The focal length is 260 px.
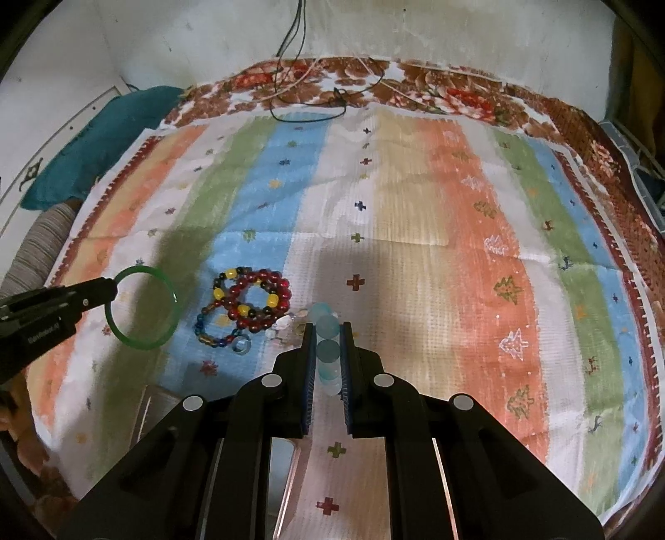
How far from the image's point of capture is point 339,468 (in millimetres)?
174

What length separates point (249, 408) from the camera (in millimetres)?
62

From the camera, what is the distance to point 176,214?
0.368 m

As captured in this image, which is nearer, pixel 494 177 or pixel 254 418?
pixel 254 418

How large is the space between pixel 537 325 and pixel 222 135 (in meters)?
0.695

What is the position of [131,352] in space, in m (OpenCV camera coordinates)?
(-0.252, 0.102, 0.235)

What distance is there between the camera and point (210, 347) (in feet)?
0.811

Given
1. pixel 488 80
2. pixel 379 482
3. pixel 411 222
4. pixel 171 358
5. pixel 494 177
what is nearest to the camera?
pixel 379 482

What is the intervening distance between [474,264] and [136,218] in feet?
1.857

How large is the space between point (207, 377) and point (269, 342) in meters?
0.081

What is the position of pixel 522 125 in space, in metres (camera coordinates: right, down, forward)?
(0.537, -0.412, 0.478)

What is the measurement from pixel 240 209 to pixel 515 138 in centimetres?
65.0

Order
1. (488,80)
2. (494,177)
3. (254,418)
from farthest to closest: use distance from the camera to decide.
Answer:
(488,80), (494,177), (254,418)

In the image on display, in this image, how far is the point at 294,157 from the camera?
42.0cm

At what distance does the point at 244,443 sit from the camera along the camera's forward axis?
1.91 inches

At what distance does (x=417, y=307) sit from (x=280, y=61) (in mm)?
894

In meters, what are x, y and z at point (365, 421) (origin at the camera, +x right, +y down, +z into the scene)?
(0.010, 0.043, 0.064)

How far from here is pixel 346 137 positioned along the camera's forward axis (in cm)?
44.4

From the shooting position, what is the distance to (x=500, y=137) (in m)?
0.452

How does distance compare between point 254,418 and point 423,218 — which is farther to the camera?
point 423,218

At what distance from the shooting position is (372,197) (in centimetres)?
34.4

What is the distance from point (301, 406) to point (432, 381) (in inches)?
7.48
